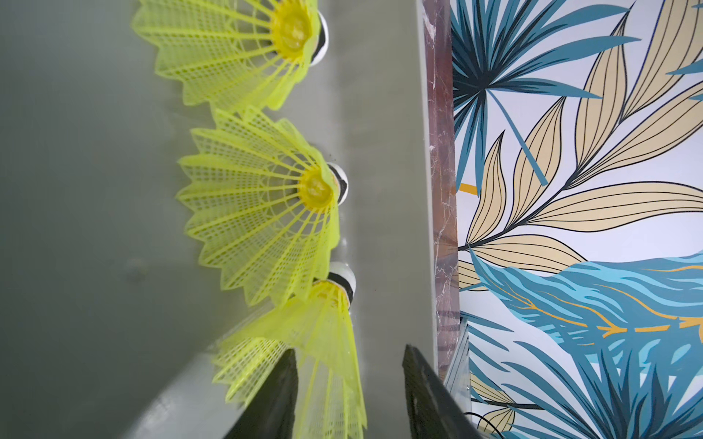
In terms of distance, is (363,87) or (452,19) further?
(452,19)

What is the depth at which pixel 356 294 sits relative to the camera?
7.15 inches

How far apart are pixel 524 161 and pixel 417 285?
1.381 ft

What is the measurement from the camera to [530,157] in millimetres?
441

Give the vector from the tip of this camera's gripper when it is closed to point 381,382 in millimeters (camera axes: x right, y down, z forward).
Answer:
(22, 61, 84)

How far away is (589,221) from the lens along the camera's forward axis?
1.352 feet

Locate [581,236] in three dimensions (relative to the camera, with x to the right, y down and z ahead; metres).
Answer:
(0.396, 0.028, 0.421)

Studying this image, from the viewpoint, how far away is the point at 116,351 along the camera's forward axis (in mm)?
79

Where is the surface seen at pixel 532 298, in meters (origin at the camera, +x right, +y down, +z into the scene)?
(0.358, 0.147, 0.485)

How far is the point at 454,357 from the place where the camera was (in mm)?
473

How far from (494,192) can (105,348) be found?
551 mm

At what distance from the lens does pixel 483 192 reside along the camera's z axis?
1.629 feet

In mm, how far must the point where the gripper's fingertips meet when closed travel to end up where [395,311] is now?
80

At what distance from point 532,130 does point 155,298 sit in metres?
0.55

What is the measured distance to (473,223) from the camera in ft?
1.70

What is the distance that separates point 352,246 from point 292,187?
0.07 metres

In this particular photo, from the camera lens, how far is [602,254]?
1.350 ft

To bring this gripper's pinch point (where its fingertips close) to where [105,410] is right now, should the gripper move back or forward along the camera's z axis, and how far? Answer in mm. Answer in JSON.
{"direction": "back", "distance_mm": 18}

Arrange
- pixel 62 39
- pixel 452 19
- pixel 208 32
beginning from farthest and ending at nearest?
pixel 452 19 → pixel 208 32 → pixel 62 39

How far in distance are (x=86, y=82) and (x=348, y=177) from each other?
0.403 feet

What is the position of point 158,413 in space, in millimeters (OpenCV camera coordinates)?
(-70, 66, 89)

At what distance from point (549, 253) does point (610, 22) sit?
13.46 inches

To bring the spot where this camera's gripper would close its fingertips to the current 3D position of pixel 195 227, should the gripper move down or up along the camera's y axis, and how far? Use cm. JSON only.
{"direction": "up", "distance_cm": 4.7}

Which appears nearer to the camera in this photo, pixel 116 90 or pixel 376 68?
pixel 116 90

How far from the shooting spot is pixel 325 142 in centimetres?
15.6

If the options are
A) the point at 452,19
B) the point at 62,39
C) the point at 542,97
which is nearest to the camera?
the point at 62,39

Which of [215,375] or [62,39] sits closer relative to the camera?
[62,39]
